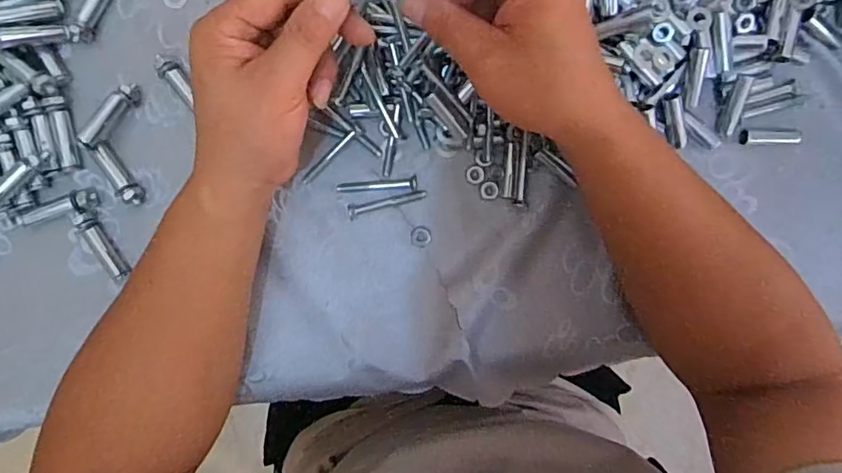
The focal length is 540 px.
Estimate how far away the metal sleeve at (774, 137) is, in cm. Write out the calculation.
Edge pixels: (739, 137), (802, 137)
True size ≈ 4.5 cm
Size in pixels = 802 - 739 = 63 px
Distance from the camera = focal length * true size / size in pixels = 540 * 4.5 / 63 = 38.6 cm
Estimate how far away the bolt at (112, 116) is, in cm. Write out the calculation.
Edge pixels: (137, 85), (82, 145)
True size ≈ 5.6 cm
Size in pixels = sqrt((137 - 82)^2 + (145 - 85)^2) = 81 px
Distance from the camera = focal length * true size / size in pixels = 540 * 5.6 / 81 = 37.3 cm
